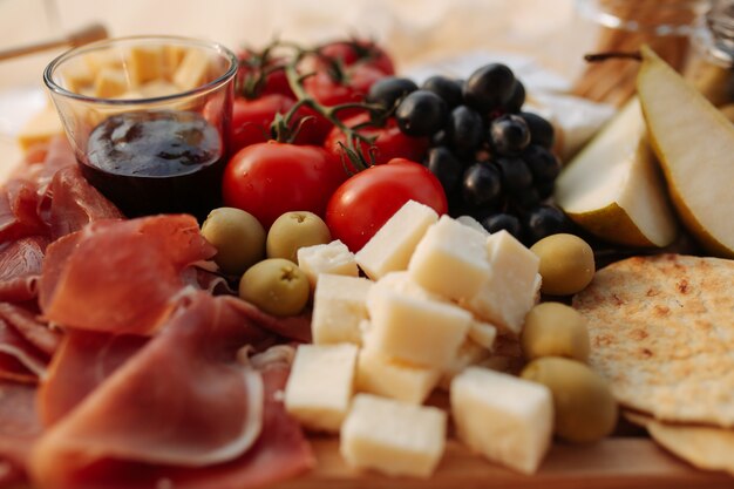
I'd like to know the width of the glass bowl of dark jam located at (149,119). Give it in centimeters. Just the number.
7.4
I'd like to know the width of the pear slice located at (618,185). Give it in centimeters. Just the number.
4.5
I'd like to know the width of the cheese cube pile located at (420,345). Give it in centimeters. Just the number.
7.8
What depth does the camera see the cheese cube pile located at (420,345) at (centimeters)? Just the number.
31.1
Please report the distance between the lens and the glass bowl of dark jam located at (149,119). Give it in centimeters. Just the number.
38.5
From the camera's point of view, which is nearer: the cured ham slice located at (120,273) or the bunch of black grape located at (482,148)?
cured ham slice
